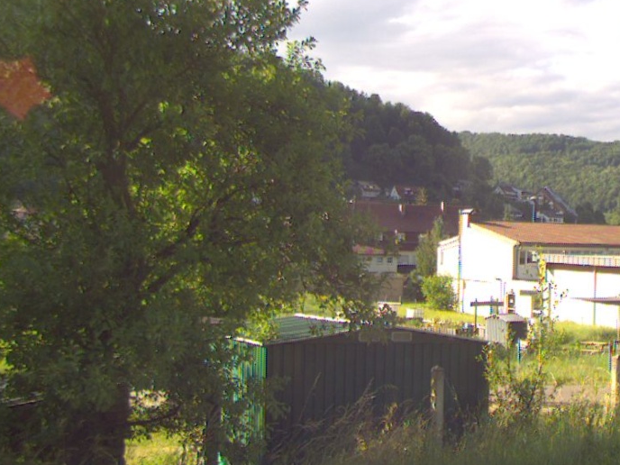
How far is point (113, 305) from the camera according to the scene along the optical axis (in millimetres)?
6764

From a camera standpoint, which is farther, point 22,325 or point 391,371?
point 391,371

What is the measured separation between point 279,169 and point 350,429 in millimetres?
2170

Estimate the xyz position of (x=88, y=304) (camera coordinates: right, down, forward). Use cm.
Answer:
(-141, 45, 596)

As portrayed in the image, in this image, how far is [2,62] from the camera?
672 centimetres

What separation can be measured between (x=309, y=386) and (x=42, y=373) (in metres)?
3.83

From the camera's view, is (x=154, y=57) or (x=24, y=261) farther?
(x=154, y=57)

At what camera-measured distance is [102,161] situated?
713 cm

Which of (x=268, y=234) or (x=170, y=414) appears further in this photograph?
(x=170, y=414)

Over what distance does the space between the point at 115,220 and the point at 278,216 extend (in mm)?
1158

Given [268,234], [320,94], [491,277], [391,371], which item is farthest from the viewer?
[491,277]

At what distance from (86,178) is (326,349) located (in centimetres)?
319

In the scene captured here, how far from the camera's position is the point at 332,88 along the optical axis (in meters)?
7.29

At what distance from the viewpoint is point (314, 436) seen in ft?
28.3

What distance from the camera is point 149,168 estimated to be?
22.2ft

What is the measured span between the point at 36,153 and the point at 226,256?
1815 millimetres

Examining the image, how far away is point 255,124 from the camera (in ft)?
22.7

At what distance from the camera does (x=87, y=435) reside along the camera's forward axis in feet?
23.4

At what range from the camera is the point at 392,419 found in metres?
7.38

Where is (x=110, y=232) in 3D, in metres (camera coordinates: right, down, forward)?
(-1.28, 0.00, 6.01)

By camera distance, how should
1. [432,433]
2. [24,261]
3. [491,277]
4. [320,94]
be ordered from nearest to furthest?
[24,261] → [320,94] → [432,433] → [491,277]

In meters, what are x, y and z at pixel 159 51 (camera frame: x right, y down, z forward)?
(-1.03, -1.21, 6.50)

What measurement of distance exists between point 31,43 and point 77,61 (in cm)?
35
